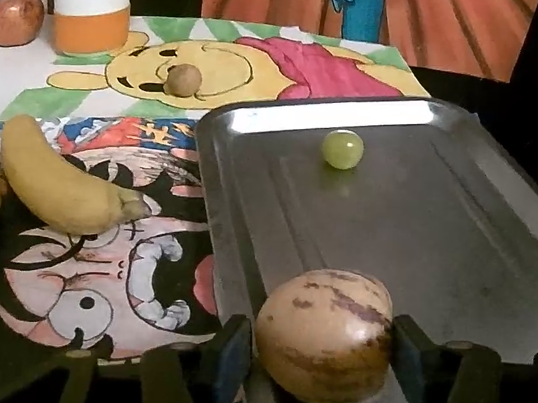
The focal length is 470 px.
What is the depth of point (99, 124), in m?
0.30
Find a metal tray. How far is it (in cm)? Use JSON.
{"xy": [437, 213], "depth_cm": 27.7}
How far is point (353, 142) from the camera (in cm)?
29.1
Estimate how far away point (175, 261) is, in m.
0.22
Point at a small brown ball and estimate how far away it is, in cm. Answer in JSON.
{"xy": [16, 15], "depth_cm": 38.7}
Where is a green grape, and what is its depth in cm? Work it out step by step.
Location: (341, 147)
Opposite edges: (321, 149), (363, 149)
Size in pixels = 363 − 321 = 42 px
True size ≈ 2.6 cm
Distance = focal length × true size ÷ size in pixels = 470 × 2.6 ÷ 42 = 29.1 cm
